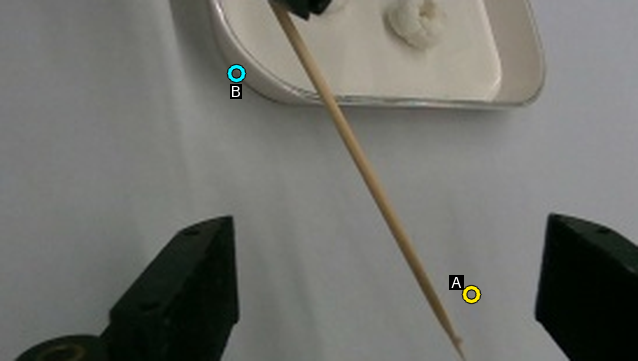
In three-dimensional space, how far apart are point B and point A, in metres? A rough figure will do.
Roughly 0.11 m.
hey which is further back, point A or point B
That's point A.
